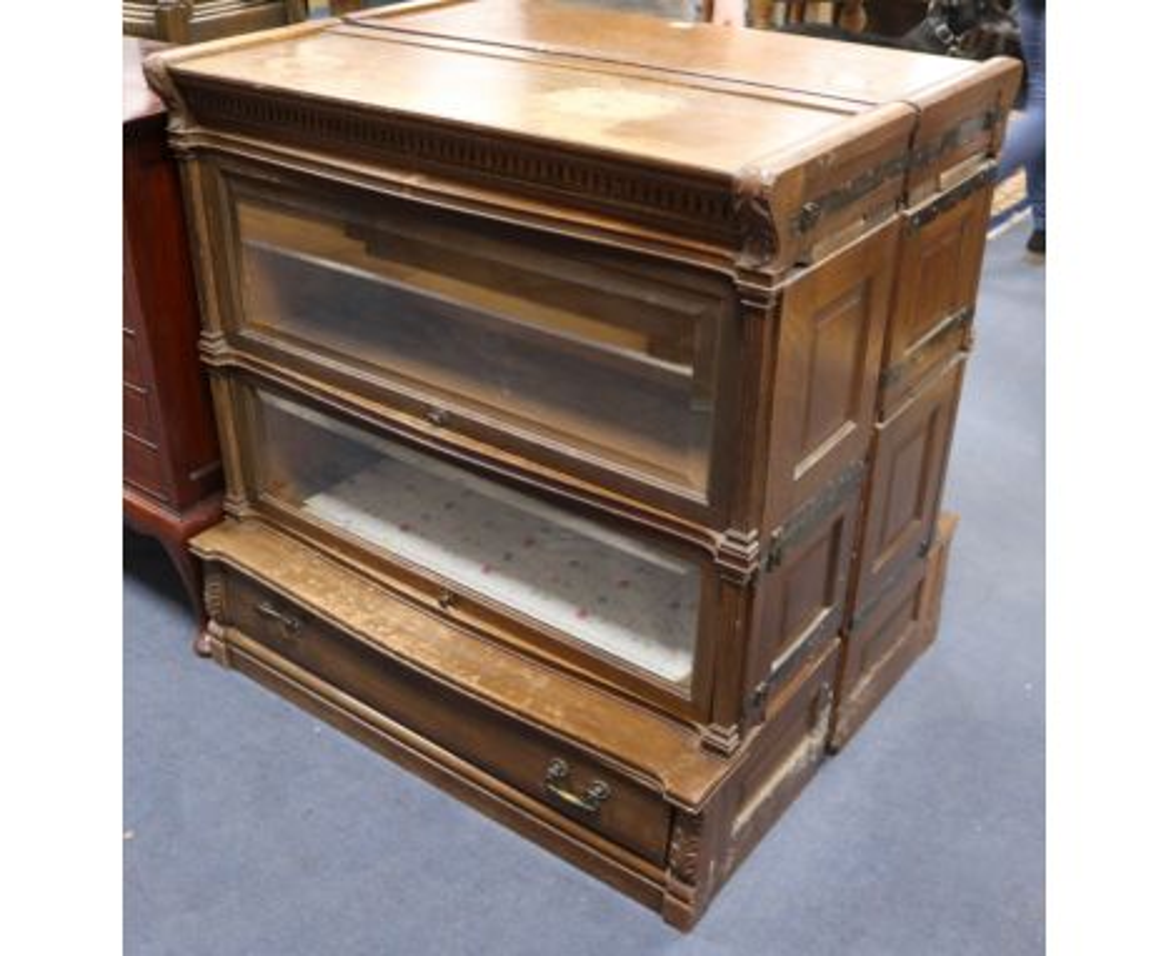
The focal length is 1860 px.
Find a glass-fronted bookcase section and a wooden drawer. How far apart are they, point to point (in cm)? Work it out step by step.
Glass-fronted bookcase section: pixel (499, 334), depth ≈ 226.1 cm
Wooden drawer: pixel (454, 719), depth ≈ 241.5 cm
Offset across the image ≈ 49.2 cm
Depth offset = 241.5 - 226.1 = 15.4 cm
Distance = √(offset across the image² + depth offset²) = √(49.2² + 15.4²) = 51.6 cm
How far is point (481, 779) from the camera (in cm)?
242.2
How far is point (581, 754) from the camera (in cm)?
226.6
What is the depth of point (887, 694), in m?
2.652
